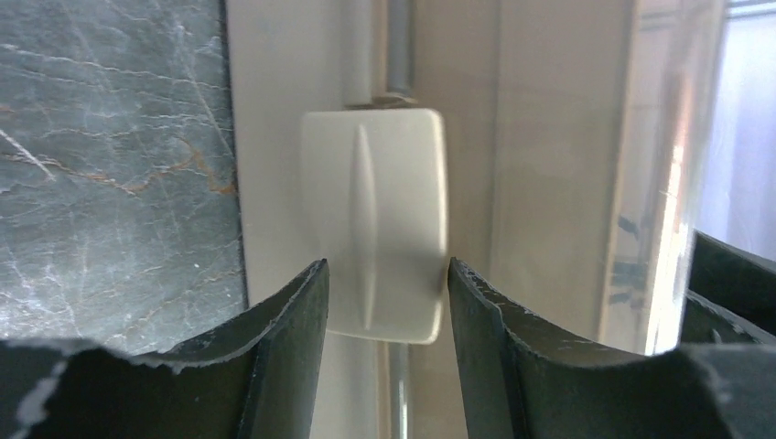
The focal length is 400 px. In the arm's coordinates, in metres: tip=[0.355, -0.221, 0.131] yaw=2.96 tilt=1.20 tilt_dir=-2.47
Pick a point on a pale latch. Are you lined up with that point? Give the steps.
Pale latch: pixel (375, 210)
Spot straight below the gripper: (387, 269)
Error right in the picture ≈ -0.003 m
Error up in the picture ≈ 0.022 m
Picture right, in the arm's axes = (cos(yaw), sin(yaw)) = (cos(2.96), sin(2.96)) = (-0.984, 0.181)
Picture up, in the arm's axes = (-sin(yaw), cos(yaw)) = (-0.181, -0.984)
Move = error right · picture right + error up · picture up = -0.003 · (-0.984, 0.181) + 0.022 · (-0.181, -0.984) = (-0.001, -0.022) m
Goal = tip + move = (0.355, -0.221) + (-0.001, -0.022) = (0.354, -0.243) m
Length of the move = √((-0.001)² + (-0.022)²) = 0.022 m
Lined up (within 0.02 m)? 0.022 ≥ 0.02, so no
